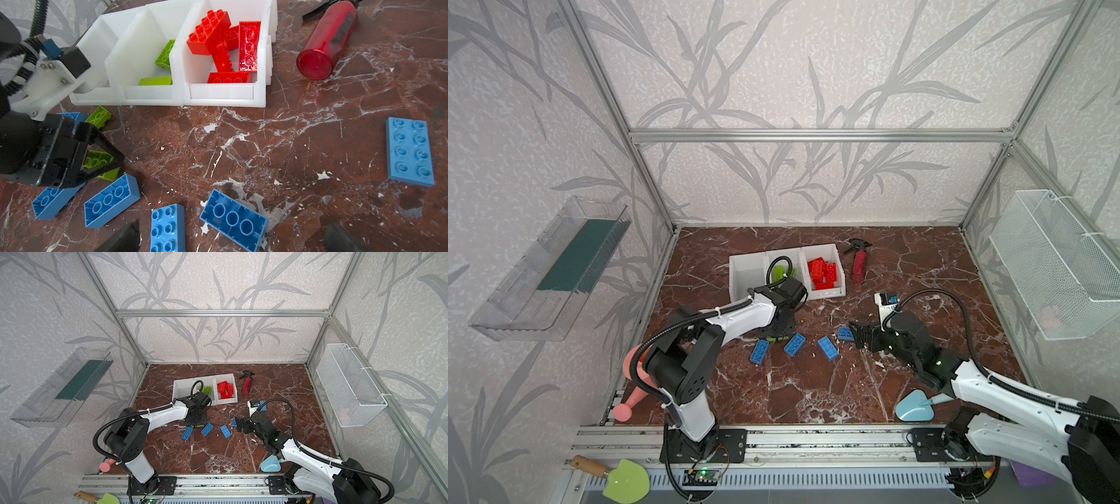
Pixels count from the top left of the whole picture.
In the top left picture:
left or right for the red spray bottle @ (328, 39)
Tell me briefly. Right, I think.
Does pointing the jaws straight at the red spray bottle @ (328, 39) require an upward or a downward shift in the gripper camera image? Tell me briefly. Camera frame says up.
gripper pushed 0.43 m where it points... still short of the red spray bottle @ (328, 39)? nope
